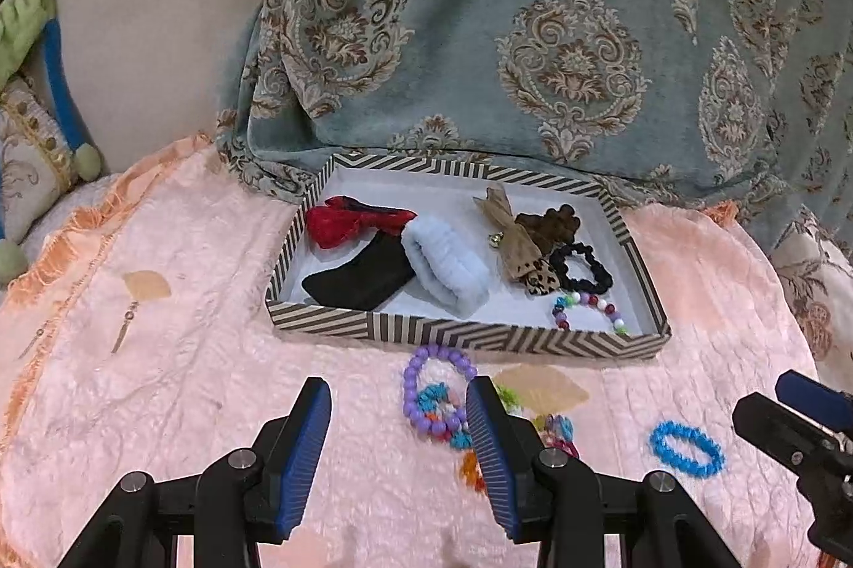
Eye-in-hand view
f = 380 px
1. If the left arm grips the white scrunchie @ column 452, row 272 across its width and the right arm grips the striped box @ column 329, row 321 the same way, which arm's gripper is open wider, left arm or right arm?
Right arm
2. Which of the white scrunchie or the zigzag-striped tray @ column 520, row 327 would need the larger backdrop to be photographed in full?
The zigzag-striped tray
